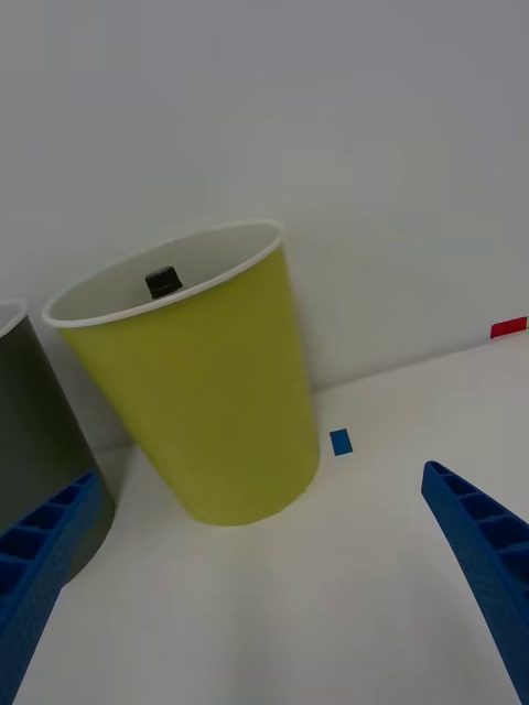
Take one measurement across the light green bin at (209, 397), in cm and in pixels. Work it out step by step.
True size ≈ 28.2 cm
Edge pixels: (154, 246), (235, 523)
Apparent size = √((235 − 154)² + (523 − 246)²) = 289 px
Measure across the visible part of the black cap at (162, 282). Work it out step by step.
True size ≈ 3.1 cm
Edge pixels: (149, 288), (177, 276)
Apparent size = √((177 − 149)² + (288 − 276)²) = 30 px
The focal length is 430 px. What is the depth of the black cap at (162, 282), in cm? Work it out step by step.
Depth = focal length × true size / apparent size = 430 × 3.1 / 30 = 44.4 cm
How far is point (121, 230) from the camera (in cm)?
42.9
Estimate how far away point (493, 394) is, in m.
0.452
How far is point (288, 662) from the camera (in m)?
0.284
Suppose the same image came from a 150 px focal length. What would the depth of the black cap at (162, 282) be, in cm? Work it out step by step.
Depth = focal length × true size / apparent size = 150 × 3.1 / 30 = 15.5 cm
